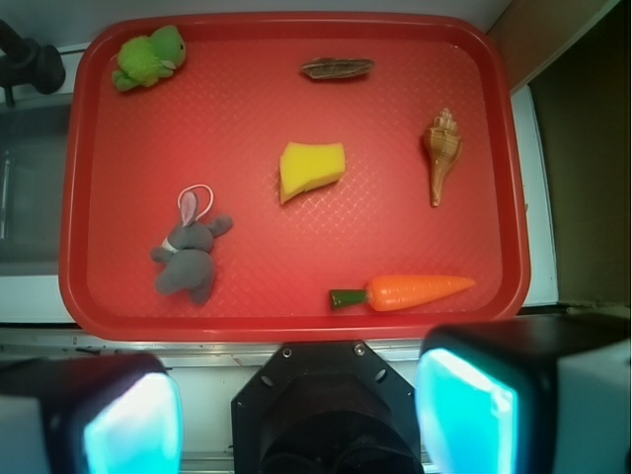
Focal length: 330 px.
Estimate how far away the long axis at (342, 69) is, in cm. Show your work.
True span ≈ 6.7 cm
Endpoints: (300, 69), (371, 69)
Apparent span = 371 − 300 = 71 px
Distance from the camera = focal length × true span ÷ apparent span = 330 × 6.7 ÷ 71 = 31.1 cm
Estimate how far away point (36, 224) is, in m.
0.286
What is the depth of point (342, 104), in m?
0.300
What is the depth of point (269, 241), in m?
0.288
